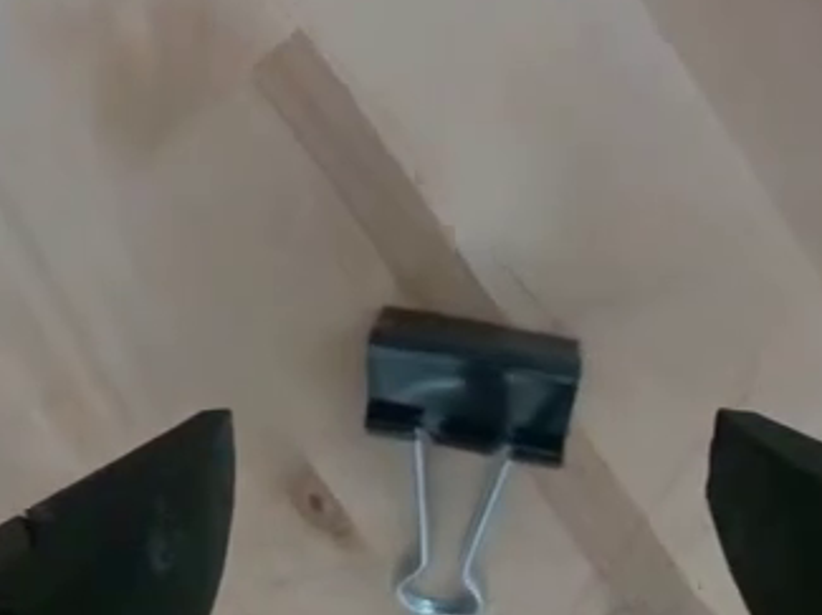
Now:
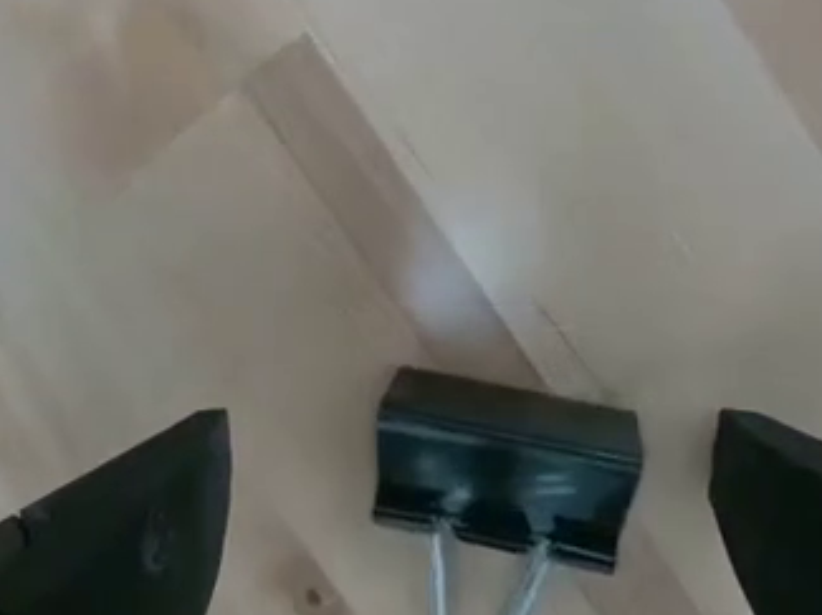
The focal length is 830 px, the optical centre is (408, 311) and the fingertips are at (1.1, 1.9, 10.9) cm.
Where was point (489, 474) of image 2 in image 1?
[460, 392]
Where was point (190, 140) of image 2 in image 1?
[210, 120]
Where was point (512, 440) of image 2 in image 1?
[479, 364]
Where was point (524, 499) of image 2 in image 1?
[489, 411]
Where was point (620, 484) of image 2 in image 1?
[563, 393]
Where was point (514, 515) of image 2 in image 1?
[482, 424]
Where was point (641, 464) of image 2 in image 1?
[581, 379]
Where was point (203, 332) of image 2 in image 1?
[220, 285]
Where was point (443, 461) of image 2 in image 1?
[423, 383]
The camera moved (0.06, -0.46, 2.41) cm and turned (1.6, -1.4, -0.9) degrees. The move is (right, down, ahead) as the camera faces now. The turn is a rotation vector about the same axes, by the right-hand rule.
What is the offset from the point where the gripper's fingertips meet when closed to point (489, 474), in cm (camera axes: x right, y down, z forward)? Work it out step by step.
Match in image 1: (460, 392)
Lens distortion: small
With the camera's turn undone = (460, 392) rotated by (-1.6, 1.4, 0.9) degrees = (479, 417)
Shift in y = 417 - 474 = -57 px
Pixels from centre = 417 - 311 = 106 px
Depth = (focal length · move down - pixels from centre · move ahead) / shift = (830 · (-0.46) - 106 · 2.41) / (-57) = (-381.8 - 255.46) / (-57) = -637.26 / (-57) = 11.2 cm
Right of the camera = (x - centre x) · depth / focal length = (489 - 408) · 11.2 / 830 = 1.1 cm
Down from the camera = (y - centre y) · depth / focal length = (474 - 311) · 11.2 / 830 = 2.2 cm
Offset = (right, down, depth) - fingertips = (1.1, 2.2, 11.2) - (1.1, 1.9, 10.9) = (0.0, 0.3, 0.3) cm
Is that point where the fingertips would close? yes
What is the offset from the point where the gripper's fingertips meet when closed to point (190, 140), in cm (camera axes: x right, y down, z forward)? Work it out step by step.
Match in image 1: (210, 120)
Lens distortion: small
With the camera's turn undone = (210, 120) rotated by (-1.6, 1.4, 0.9) degrees = (235, 142)
Shift in x = 235 - 190 = 45 px
Pixels from centre = 235 - 408 = -173 px
Depth = (focal length · move right - pixels from centre · move ahead) / shift = (830 · 0.06 - (-173) · 2.41) / 45 = (49.8 - (-416.93)) / 45 = 466.73 / 45 = 10.4 cm
Right of the camera = (x - centre x) · depth / focal length = (190 - 408) · 10.4 / 830 = -2.7 cm
Down from the camera = (y - centre y) · depth / focal length = (140 - 311) · 10.4 / 830 = -2.1 cm
Offset = (right, down, depth) - fingertips = (-2.7, -2.1, 10.4) - (1.1, 1.9, 10.9) = (-3.8, -4.0, -0.5) cm
Is that point where the fingertips would close? no
